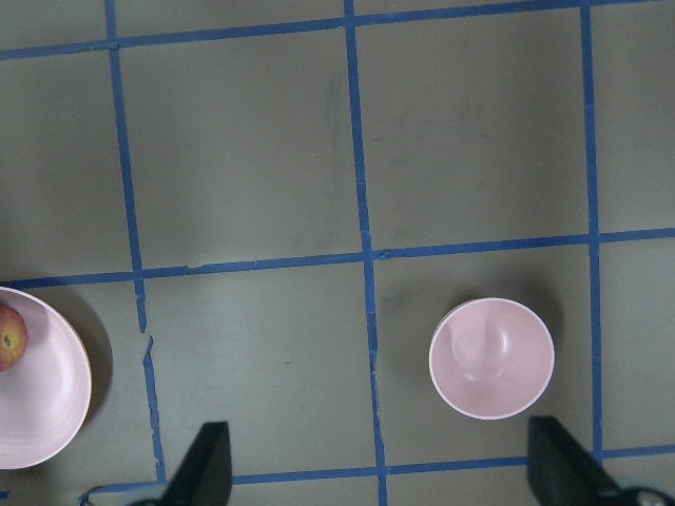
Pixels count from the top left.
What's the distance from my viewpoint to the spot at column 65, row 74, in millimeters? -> 499
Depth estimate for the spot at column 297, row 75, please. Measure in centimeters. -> 49.6
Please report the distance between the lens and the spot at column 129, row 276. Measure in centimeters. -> 51.9
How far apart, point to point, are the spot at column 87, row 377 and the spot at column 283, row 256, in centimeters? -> 23.8
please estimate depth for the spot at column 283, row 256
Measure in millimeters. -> 515
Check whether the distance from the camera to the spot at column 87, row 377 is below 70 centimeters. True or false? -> true
